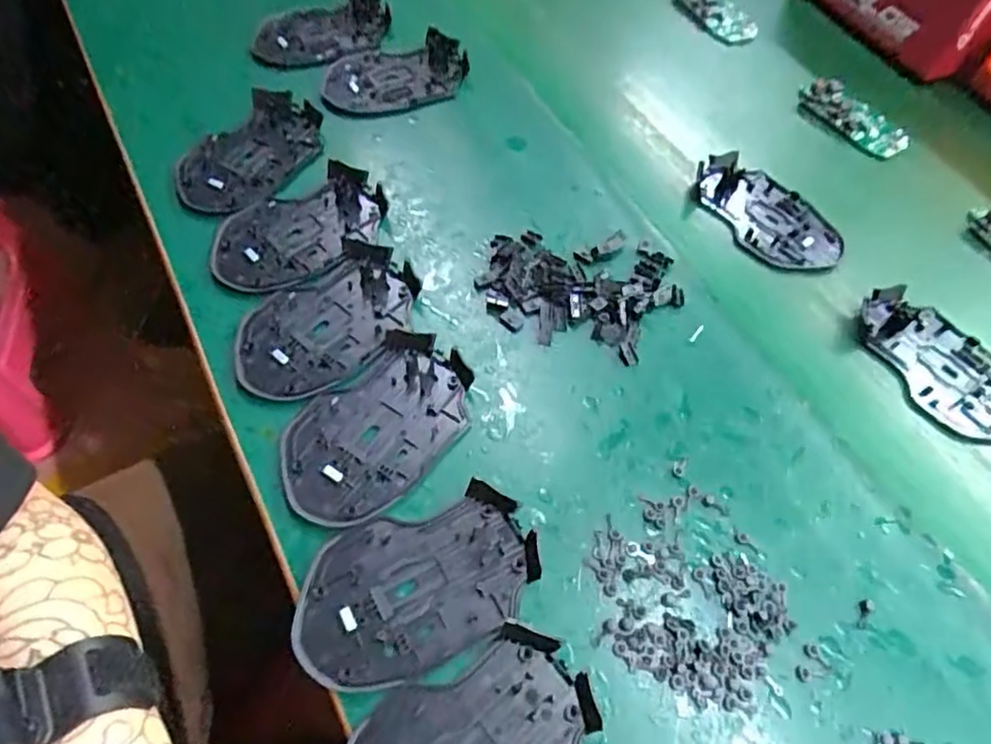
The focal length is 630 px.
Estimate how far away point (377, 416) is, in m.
0.338
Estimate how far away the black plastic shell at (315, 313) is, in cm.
37.6
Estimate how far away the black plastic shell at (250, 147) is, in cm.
44.2
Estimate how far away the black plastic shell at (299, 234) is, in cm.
41.1
